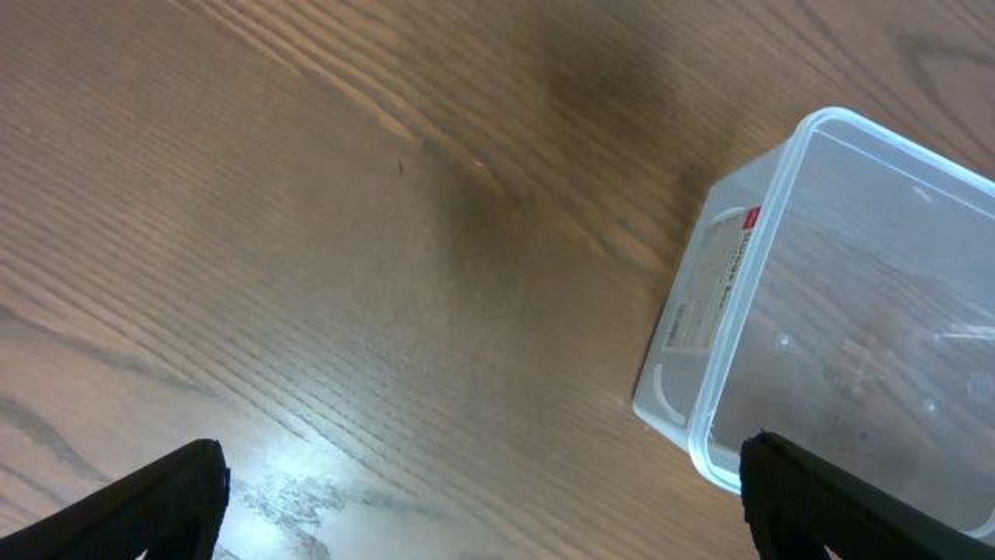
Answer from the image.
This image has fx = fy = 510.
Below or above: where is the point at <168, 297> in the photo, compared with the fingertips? above
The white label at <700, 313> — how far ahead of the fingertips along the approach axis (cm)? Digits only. 15.4
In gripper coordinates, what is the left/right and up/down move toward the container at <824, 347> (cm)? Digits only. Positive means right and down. [21.9, 11.7]
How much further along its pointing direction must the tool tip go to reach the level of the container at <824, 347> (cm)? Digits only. 21.5
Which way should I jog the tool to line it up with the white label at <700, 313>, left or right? right
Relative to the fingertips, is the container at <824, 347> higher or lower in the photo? higher
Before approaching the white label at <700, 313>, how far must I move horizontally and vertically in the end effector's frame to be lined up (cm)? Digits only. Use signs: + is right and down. [10.2, 5.6]
